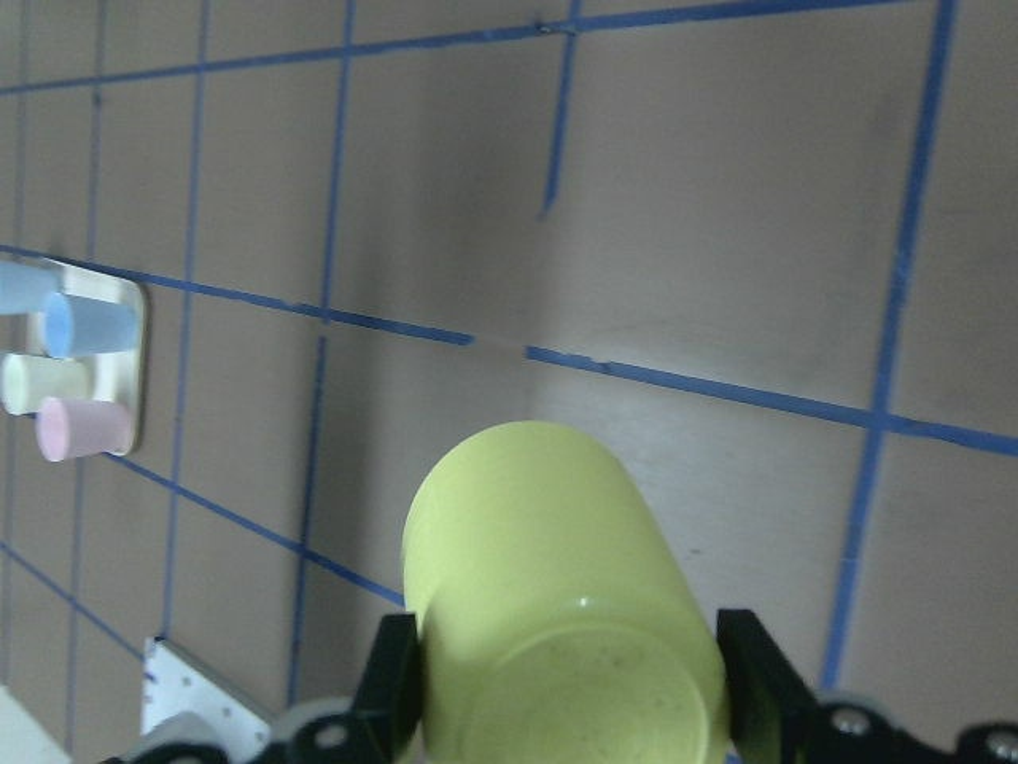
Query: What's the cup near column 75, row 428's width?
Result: ~0.066 metres
